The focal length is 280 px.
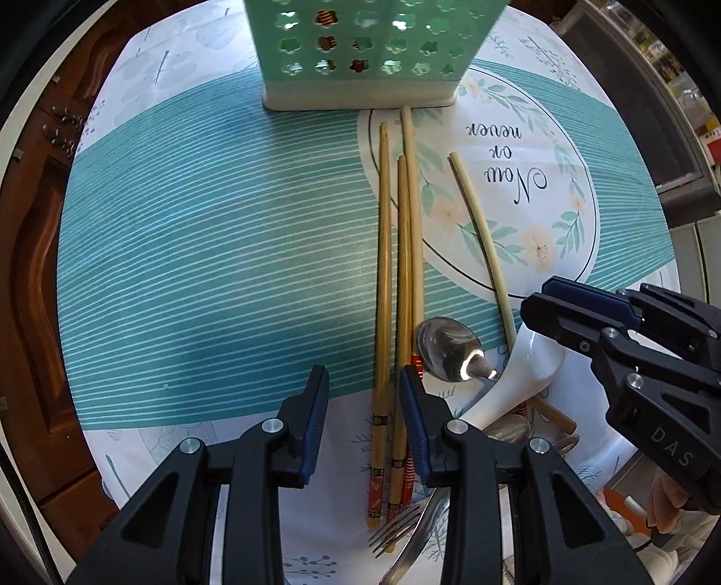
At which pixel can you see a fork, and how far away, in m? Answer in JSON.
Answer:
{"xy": [410, 517], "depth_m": 0.124}

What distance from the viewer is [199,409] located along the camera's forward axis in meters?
0.123

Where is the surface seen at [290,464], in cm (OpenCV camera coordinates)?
(-1.9, 4.4, 6.6)

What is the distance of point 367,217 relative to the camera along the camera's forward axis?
0.447 ft

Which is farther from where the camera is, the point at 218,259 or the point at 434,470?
the point at 218,259

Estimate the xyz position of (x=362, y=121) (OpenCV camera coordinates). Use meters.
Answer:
(0.002, -0.110, 0.139)

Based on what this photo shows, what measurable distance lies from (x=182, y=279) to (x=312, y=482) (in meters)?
0.130

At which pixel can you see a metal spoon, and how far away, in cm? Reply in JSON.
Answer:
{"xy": [446, 347], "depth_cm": 12.4}

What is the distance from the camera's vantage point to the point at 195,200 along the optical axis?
0.128 m

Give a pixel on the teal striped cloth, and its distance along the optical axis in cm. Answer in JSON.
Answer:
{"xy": [203, 270], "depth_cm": 12.7}

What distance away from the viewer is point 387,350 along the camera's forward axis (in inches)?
5.17

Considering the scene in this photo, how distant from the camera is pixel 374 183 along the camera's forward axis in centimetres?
13.8

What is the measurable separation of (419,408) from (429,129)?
0.513 ft

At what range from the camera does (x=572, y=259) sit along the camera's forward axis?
0.488 feet

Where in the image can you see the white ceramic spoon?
(532,365)

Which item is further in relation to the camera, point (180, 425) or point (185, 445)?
point (180, 425)

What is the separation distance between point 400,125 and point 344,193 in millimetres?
61

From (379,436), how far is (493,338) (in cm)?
8.0

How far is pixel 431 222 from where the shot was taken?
0.140m

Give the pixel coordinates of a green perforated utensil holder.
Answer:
[361, 54]

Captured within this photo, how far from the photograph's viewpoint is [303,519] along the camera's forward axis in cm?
12.5
